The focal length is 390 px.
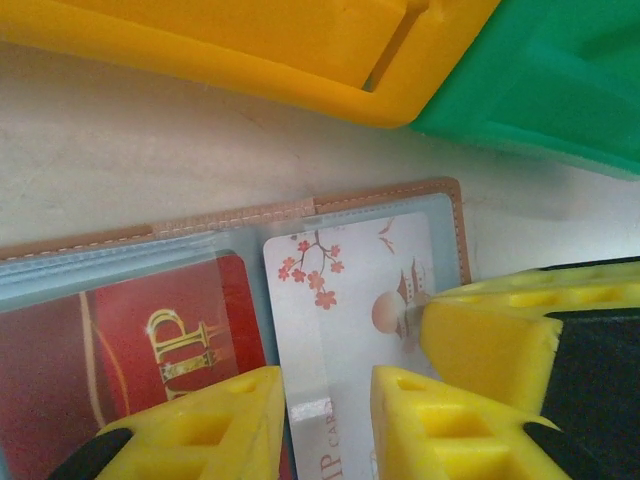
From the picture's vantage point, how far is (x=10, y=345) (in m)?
0.07

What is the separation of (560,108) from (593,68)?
0.01 m

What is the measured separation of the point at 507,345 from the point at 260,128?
0.08 meters

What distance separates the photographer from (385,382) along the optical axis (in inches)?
3.15

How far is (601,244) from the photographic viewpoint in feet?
0.62

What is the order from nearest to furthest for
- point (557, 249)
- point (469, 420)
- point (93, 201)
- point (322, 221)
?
1. point (469, 420)
2. point (93, 201)
3. point (322, 221)
4. point (557, 249)

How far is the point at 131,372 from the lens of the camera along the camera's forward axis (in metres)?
0.09

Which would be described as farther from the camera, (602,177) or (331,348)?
(602,177)

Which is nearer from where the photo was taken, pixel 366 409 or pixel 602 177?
pixel 366 409

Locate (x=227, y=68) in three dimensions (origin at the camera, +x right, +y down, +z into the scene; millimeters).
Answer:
(-17, -31, 72)

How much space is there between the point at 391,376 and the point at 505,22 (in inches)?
2.97

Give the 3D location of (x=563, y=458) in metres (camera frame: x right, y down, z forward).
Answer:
(0.034, 0.031, 0.055)

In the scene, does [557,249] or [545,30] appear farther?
[557,249]

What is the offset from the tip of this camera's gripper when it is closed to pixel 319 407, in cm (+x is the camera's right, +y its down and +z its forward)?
(-0.2, 1.2, 1.6)

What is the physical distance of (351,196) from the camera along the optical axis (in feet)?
0.40

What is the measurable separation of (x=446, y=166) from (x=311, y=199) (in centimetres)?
5.6

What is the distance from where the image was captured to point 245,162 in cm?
10.7

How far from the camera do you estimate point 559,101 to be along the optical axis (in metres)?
0.10

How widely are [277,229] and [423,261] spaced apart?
0.159ft

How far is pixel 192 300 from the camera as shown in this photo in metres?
0.09

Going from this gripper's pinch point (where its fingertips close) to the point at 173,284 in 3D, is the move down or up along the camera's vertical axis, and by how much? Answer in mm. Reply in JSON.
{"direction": "up", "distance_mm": 25}

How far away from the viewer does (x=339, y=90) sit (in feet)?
0.27

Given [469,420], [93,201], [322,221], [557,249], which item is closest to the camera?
[469,420]

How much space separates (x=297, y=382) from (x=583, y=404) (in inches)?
2.57

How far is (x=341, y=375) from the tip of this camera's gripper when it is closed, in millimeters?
20

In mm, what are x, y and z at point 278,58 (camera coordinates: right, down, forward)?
(-8, -34, 74)

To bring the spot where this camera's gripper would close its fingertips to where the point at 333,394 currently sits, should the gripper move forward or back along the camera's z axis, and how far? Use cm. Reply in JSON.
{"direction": "forward", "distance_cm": 1.8}
